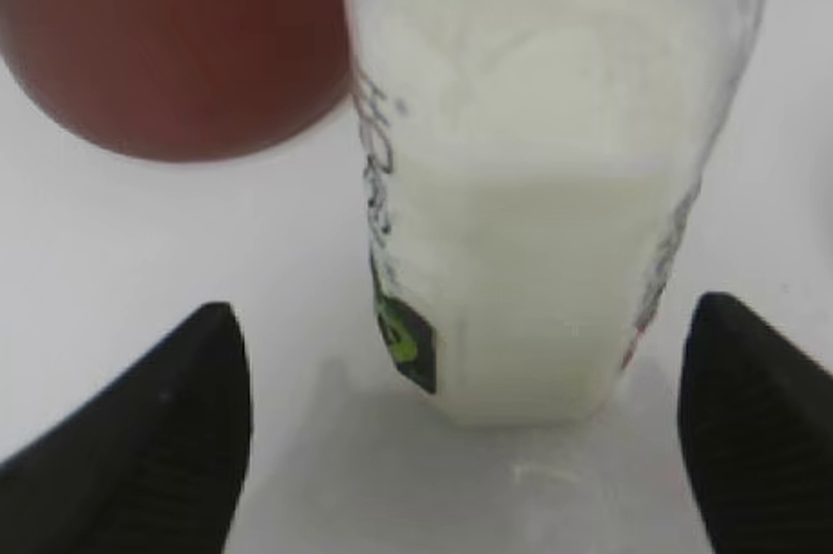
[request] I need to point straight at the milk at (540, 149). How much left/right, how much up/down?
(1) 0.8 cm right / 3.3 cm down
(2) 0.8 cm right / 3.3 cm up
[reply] 2
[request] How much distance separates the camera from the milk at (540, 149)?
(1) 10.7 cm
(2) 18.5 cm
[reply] 1
